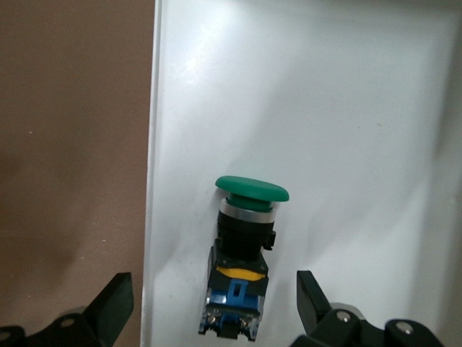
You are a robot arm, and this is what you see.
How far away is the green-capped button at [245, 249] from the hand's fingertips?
Approximately 3 cm.
